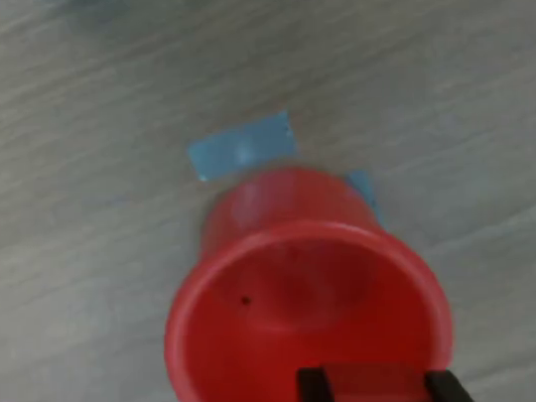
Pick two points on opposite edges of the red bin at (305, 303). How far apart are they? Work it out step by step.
Actual span ≈ 8.5 cm
Opposite edges: (166, 344), (408, 249)
Span in the image = √((408 - 166)² + (344 - 249)²) = 260 px
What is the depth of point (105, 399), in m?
0.298
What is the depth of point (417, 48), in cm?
23.8
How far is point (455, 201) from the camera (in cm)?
26.3
